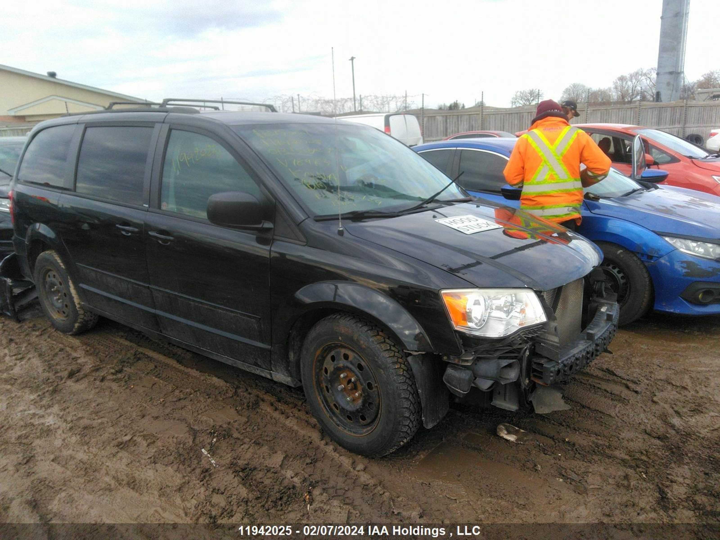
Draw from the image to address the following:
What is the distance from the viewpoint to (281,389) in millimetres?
3795

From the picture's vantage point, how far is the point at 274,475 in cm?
285

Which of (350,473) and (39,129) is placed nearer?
(350,473)

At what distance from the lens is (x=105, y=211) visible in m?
3.90

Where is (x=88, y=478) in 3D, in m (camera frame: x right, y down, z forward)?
(-1.45, 1.11, 2.88)

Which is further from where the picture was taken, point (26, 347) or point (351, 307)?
point (26, 347)

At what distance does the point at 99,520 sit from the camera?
8.41 ft

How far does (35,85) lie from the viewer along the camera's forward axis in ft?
98.5

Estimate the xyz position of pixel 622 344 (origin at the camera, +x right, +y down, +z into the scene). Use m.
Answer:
(2.17, 0.61, 4.45)

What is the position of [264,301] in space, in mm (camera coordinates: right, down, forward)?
(-551, 180, 3119)

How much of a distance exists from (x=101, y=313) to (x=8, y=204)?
286cm

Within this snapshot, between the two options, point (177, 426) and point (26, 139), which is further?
point (26, 139)

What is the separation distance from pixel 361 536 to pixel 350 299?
110 centimetres

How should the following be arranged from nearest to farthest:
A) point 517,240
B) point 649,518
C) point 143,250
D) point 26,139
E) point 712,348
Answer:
1. point 649,518
2. point 517,240
3. point 143,250
4. point 712,348
5. point 26,139

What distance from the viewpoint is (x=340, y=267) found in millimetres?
2803

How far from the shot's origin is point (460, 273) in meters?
2.61

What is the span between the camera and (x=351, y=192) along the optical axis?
329cm

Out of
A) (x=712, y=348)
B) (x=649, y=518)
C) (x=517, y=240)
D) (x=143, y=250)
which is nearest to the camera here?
(x=649, y=518)

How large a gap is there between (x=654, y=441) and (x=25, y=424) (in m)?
3.82

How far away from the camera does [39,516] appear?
2609 mm

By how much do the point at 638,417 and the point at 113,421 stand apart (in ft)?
10.8

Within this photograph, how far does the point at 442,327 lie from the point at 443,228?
2.40 ft

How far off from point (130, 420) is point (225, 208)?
159cm
